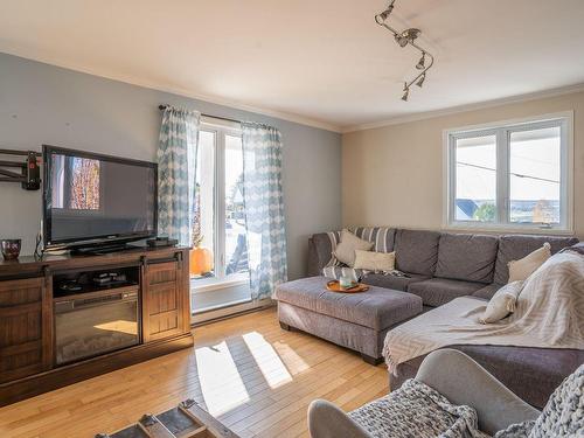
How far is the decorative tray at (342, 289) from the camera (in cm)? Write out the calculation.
Endpoints: (326, 285), (368, 289)
Actual size ≈ 39.5 cm
Apparent size = √((368 − 326)² + (289 − 285)²) = 42 px
Focal length ≈ 350 px
Distance from the camera = focal length × actual size ÷ apparent size = 350 × 39.5 ÷ 42 = 329.2 cm
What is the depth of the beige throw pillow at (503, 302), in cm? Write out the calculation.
Endpoints: (516, 280), (491, 323)
Actual size ≈ 32.1 cm
Apparent size = √((516 − 491)² + (323 − 280)²) = 50 px
Distance from the camera = focal length × actual size ÷ apparent size = 350 × 32.1 ÷ 50 = 224.7 cm
